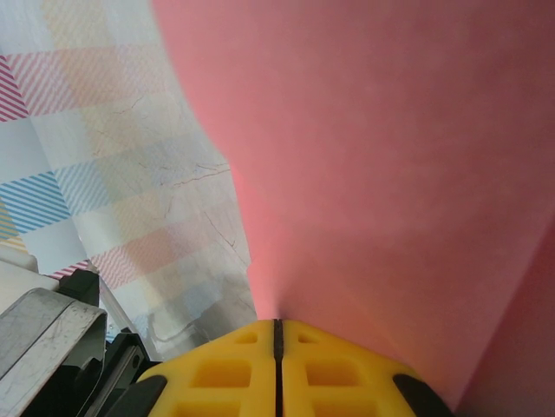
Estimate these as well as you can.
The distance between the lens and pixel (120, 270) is thirty-two centimetres.
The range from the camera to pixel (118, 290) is forty centimetres.
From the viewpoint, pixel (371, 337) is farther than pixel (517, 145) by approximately three centimetres.
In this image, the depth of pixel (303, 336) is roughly eight centimetres.
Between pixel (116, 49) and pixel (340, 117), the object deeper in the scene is pixel (116, 49).
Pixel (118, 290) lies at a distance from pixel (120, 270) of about nine centimetres.
